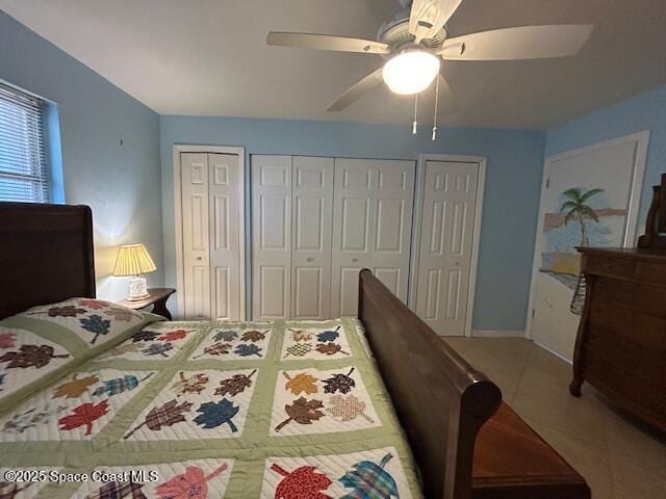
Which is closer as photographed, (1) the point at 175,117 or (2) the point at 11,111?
(2) the point at 11,111

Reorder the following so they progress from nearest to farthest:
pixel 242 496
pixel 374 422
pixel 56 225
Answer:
pixel 242 496 < pixel 374 422 < pixel 56 225

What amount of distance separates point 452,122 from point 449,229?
1.14 meters

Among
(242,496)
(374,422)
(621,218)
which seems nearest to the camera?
(242,496)

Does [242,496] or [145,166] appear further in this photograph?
[145,166]

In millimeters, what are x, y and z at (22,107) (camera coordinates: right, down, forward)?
(-1781, -815, 1564)

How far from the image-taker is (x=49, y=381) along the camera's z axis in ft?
3.49

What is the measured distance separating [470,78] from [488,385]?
218 centimetres

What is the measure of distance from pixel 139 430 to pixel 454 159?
3323 millimetres

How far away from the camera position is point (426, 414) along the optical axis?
2.77 feet

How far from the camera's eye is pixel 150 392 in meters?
1.06

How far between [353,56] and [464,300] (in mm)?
2758

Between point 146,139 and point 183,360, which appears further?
point 146,139

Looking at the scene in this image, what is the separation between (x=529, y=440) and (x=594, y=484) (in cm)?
86

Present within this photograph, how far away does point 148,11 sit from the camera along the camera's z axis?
143 cm

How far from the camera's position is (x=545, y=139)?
3041 mm

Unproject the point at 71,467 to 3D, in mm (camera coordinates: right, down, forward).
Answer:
(-697, 580, 726)

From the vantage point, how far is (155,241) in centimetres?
286

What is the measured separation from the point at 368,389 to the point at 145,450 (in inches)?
29.7

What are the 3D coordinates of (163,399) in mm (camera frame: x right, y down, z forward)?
(-633, 563, 1021)

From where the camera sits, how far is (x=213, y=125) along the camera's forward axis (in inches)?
114

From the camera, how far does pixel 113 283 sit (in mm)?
2248

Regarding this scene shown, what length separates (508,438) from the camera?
1136mm
